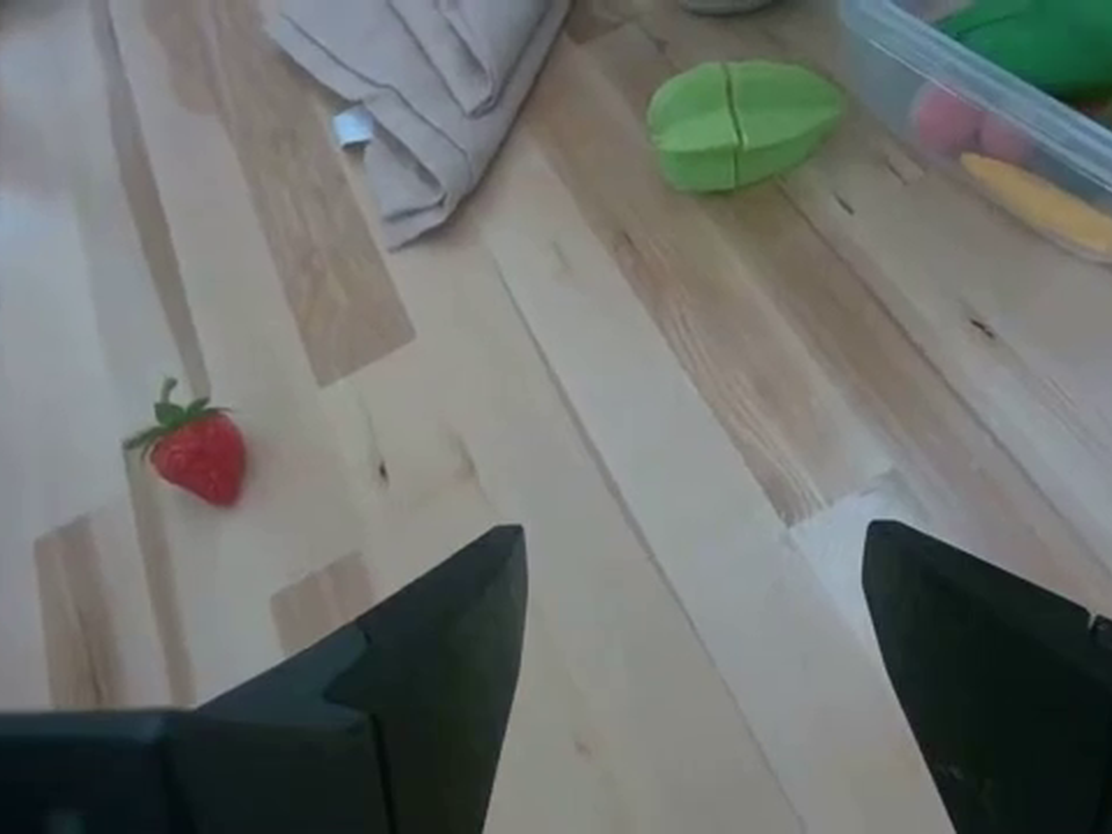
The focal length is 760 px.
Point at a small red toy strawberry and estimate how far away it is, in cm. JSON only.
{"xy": [193, 448], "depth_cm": 28.2}
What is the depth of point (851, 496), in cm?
25.9
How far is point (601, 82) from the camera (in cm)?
36.3
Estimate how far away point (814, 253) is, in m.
0.303
